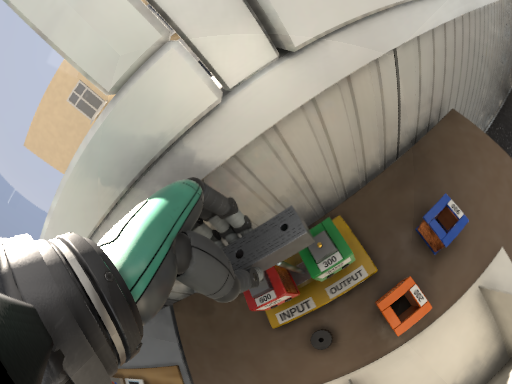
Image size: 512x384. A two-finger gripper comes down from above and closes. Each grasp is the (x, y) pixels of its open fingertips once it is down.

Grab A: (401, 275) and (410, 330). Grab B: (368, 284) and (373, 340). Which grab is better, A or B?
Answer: A

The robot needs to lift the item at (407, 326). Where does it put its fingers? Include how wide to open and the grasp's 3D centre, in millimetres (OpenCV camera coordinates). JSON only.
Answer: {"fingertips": [[379, 322], [422, 287]], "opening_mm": 80, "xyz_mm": [203, 159, 197]}

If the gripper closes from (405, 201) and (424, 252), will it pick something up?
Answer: No

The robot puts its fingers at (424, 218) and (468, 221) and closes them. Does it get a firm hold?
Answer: No

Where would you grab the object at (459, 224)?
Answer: [[419, 213], [463, 236]]

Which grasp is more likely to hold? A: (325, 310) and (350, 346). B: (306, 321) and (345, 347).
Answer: B

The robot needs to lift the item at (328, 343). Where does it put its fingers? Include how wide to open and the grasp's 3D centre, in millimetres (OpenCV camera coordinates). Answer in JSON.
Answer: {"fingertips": [[311, 326], [334, 349]], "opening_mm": 57, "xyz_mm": [107, 234, 250]}

